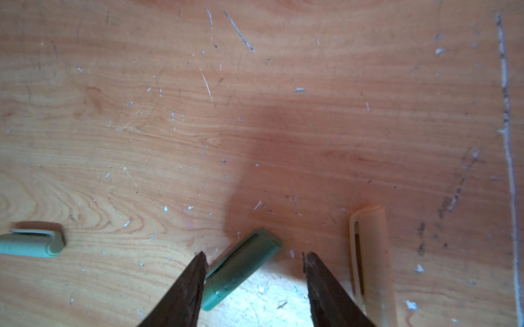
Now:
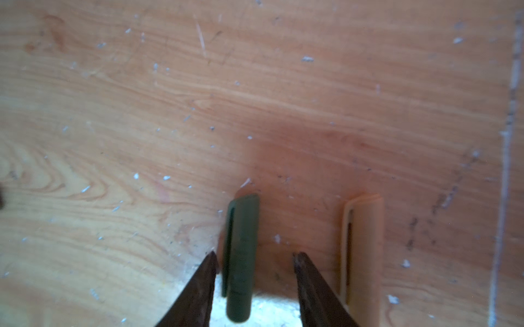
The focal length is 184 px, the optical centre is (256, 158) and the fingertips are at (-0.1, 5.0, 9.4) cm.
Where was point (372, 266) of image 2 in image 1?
[381, 274]
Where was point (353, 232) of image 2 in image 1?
[361, 242]
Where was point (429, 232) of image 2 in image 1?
[439, 236]
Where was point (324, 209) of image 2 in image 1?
[332, 222]
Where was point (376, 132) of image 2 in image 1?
[371, 146]
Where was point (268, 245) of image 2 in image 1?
[284, 260]
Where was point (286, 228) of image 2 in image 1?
[298, 243]
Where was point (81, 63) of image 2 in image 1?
[115, 120]
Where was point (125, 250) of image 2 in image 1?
[162, 274]
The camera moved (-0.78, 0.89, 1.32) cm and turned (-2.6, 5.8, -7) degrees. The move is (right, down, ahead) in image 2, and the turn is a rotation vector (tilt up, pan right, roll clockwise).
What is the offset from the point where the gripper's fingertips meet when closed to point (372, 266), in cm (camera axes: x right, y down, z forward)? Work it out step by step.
In image 1: (381, 274)
Lens distortion: small
With the camera's turn undone = (381, 274) rotated by (2.6, -5.8, 7) degrees = (340, 269)
Disparity in x = 340 - 372 = -32 px
Pixels from centre = 340 - 256 = 84 px
Depth = (focal length * move right - pixels from centre * move ahead) / disparity = (184 * (-0.78) - 84 * 1.32) / (-32) = (-143.52 - 110.88) / (-32) = -254.4 / (-32) = 8.0 cm
Right of the camera: about 5.1 cm
Down from the camera: about 4.4 cm
Offset = (right, down, depth) - fingertips = (5.1, 4.4, 8.0) - (-0.1, 5.0, 9.4) = (5.2, -0.6, -1.4) cm
Between the fingers? no
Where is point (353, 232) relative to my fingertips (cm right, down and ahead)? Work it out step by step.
In image 1: (361, 242)
Lens distortion: small
With the camera's turn undone = (361, 242) rotated by (2.6, -5.8, 7) degrees = (326, 239)
Disparity in x = 326 - 353 = -27 px
Pixels from centre = 326 - 256 = 70 px
Depth = (focal length * move right - pixels from centre * move ahead) / disparity = (184 * (-0.78) - 70 * 1.32) / (-27) = (-143.52 - 92.4) / (-27) = -235.92 / (-27) = 8.7 cm
Right of the camera: about 4.7 cm
Down from the camera: about 3.3 cm
Offset = (right, down, depth) - fingertips = (4.7, 3.3, 8.7) - (-0.1, 5.0, 9.4) = (4.8, -1.7, -0.7) cm
Between the fingers? no
